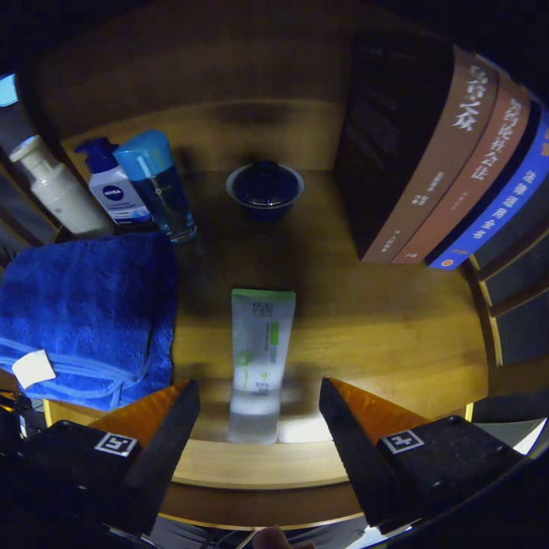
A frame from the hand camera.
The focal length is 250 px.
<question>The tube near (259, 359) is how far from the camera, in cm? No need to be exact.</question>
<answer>approximately 18 centimetres</answer>
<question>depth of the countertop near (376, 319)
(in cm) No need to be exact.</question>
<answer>approximately 21 centimetres</answer>
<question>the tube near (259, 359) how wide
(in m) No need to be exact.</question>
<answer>approximately 0.04 metres</answer>
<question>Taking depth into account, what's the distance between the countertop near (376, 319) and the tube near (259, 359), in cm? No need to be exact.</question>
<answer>approximately 11 centimetres</answer>
